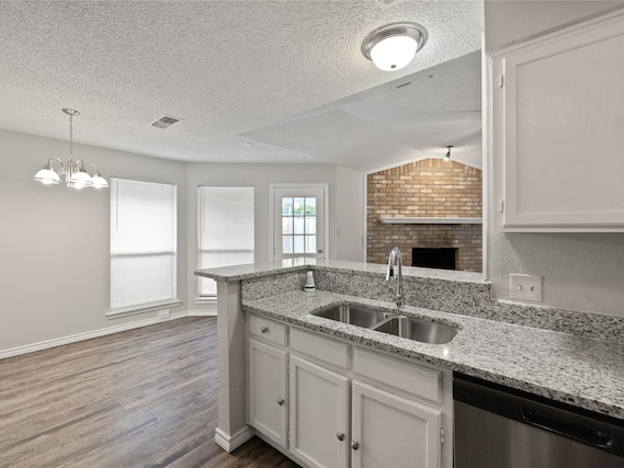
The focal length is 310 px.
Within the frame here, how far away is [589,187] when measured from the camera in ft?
3.75

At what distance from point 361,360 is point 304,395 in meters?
0.46

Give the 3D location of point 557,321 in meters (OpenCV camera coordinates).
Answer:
(1.09, 0.39, 1.44)

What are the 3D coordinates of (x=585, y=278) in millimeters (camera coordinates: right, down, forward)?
(1176, 194, 1399)

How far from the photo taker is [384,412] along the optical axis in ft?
4.49

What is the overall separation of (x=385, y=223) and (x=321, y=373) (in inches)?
173

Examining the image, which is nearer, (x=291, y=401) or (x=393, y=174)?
(x=291, y=401)

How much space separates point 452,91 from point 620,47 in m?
1.79

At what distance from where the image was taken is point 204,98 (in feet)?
8.21

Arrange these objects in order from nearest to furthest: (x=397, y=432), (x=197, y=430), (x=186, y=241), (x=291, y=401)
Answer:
(x=397, y=432) < (x=291, y=401) < (x=197, y=430) < (x=186, y=241)

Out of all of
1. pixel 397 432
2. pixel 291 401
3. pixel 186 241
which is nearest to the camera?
pixel 397 432

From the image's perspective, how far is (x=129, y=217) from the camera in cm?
419

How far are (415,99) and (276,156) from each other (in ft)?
7.22

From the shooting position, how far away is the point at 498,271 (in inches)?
63.3

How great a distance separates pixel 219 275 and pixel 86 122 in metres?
2.40

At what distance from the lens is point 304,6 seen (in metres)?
1.47

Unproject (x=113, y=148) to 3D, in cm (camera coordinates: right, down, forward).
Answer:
(-256, -110, 393)

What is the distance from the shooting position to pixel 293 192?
5.03 m

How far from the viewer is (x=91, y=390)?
8.42ft

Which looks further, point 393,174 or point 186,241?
point 393,174

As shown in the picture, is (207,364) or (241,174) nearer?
(207,364)

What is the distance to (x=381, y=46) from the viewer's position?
1.70 m

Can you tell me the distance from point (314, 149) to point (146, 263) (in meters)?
2.85
